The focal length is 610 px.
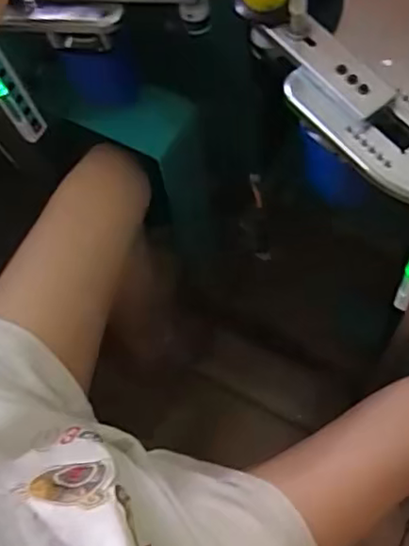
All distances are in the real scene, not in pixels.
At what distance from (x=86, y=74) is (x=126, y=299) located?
0.361 m

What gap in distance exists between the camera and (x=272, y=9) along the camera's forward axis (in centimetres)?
48.0

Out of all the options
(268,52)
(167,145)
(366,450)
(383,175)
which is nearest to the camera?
(383,175)

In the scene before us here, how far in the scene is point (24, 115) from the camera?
703mm

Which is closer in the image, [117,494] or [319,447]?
[117,494]

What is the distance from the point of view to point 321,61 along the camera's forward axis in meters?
0.466

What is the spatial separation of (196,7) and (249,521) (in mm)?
456

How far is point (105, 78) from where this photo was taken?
0.740m

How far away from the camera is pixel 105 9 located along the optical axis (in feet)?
1.741

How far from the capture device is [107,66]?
724 mm

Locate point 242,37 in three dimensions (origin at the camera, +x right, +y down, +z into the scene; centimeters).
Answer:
(4.3, -25.8, 68.2)

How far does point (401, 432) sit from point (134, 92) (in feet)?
1.619

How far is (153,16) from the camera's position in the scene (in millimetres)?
532

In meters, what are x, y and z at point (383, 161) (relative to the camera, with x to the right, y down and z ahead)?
(0.130, -0.080, 0.437)

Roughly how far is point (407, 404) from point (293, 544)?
0.598 ft

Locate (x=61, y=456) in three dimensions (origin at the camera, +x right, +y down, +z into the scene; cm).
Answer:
(-11.7, 15.2, 51.5)

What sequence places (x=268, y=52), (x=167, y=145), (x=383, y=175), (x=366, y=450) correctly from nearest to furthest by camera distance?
(x=383, y=175) < (x=268, y=52) < (x=366, y=450) < (x=167, y=145)

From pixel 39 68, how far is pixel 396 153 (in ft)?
1.584

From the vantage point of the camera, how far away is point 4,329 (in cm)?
64.2

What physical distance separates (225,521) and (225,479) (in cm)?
5.7

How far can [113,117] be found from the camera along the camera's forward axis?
0.726m

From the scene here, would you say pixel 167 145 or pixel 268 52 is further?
pixel 167 145

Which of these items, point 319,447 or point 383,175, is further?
point 319,447
